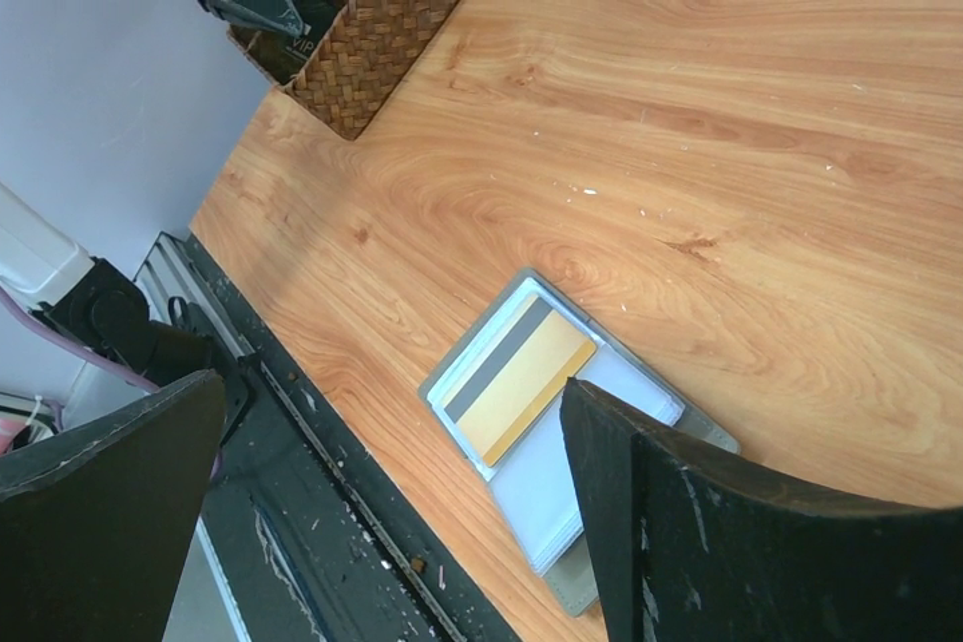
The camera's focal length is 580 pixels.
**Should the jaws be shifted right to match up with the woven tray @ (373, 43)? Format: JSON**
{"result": false}

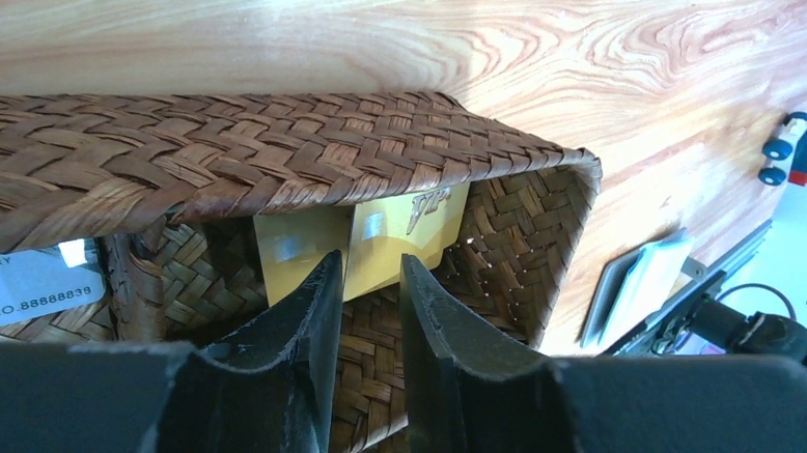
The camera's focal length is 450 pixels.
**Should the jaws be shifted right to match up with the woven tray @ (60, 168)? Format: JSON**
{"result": false}

